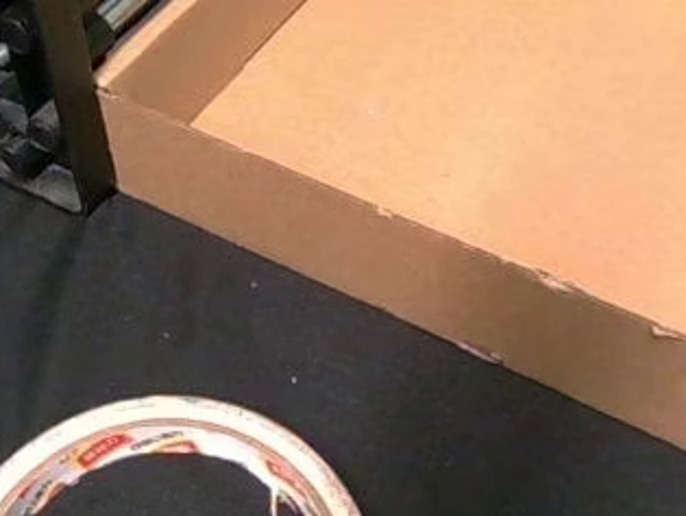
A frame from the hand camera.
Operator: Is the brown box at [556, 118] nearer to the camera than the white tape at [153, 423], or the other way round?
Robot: white tape
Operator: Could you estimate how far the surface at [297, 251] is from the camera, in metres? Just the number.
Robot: 0.228
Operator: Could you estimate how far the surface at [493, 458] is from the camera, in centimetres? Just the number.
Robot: 20.2
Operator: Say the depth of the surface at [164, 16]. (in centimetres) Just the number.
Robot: 24.4
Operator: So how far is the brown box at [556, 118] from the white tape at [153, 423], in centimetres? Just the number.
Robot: 16.6
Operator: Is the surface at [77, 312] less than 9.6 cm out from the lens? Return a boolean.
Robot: False
